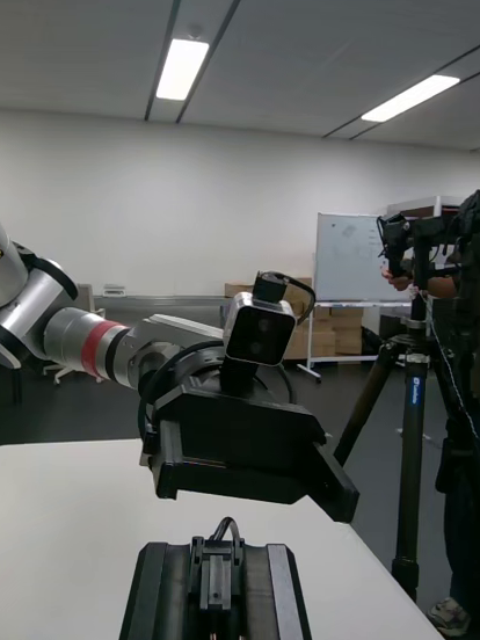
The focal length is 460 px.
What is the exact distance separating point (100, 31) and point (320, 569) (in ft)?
12.058

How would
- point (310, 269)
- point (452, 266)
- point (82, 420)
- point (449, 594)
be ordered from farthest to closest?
point (310, 269), point (82, 420), point (449, 594), point (452, 266)

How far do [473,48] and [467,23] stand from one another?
13.88 inches

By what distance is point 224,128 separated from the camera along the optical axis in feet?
16.401

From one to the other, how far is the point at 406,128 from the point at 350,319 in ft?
7.154

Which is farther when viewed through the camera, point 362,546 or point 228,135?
point 228,135

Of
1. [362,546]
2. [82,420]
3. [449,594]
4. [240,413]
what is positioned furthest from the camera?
[82,420]

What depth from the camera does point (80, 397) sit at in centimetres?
384.6

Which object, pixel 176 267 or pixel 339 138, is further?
pixel 339 138

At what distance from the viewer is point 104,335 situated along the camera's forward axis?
0.525 metres

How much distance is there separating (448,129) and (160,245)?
337.5 cm

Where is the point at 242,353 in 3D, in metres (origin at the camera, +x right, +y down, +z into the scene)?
(0.002, 0.023, 0.317)

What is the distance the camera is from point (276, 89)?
13.668 ft

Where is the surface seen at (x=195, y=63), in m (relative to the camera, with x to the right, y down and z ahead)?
(-0.356, -2.042, 3.659)

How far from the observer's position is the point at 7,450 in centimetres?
105.2

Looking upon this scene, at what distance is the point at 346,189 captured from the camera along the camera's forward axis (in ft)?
17.555

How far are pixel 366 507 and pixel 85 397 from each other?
2.527 metres

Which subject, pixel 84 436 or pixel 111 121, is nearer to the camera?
pixel 84 436

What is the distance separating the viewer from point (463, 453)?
930 millimetres

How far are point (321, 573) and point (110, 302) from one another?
14.055ft

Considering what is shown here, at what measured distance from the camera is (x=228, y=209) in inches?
196.33

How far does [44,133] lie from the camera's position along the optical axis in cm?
450.9

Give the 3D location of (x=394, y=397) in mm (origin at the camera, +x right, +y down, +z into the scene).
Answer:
(1421, 711, 4217)
